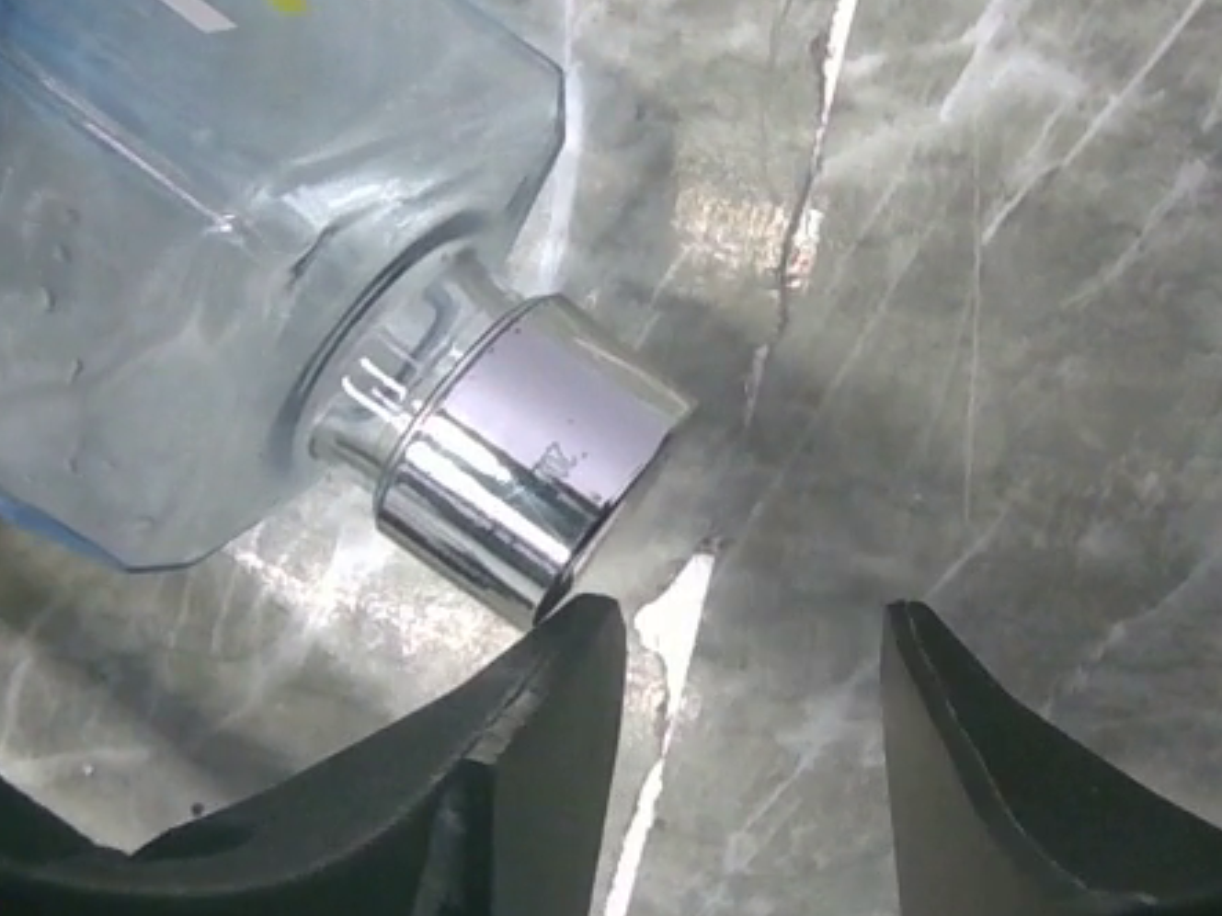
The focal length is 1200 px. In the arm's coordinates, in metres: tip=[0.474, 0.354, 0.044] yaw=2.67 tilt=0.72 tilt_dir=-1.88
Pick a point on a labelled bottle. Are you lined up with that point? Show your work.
Labelled bottle: pixel (67, 142)
Going straight down, the gripper lands at: (785, 557)
Error right in the image ≈ -0.055 m
Error up in the image ≈ 0.055 m
Image right, in the arm's axes = (cos(yaw), sin(yaw)) = (cos(2.67), sin(2.67)) = (-0.891, 0.454)
Image up, in the arm's axes = (-sin(yaw), cos(yaw)) = (-0.454, -0.891)
Move = error right * image right + error up * image up = -0.055 * (-0.891, 0.454) + 0.055 * (-0.454, -0.891) = (0.024, -0.074) m
Target = tip + move = (0.474, 0.354) + (0.024, -0.074) = (0.498, 0.280) m
Distance to move = sqrt(0.024^2 + (-0.074)^2) = 0.078 m
Lined up (within 0.02 m)? 0.078 >= 0.02, so no
